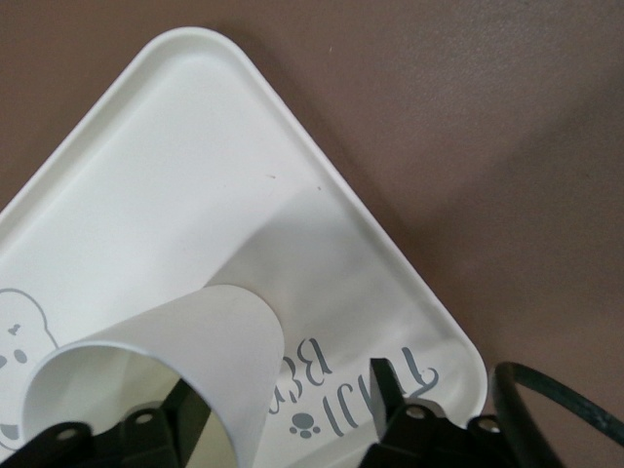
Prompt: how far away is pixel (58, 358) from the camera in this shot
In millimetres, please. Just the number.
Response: 120

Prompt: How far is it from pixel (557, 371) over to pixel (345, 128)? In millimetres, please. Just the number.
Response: 146

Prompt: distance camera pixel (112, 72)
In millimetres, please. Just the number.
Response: 183

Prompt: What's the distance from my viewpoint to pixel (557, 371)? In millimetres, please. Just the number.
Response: 170

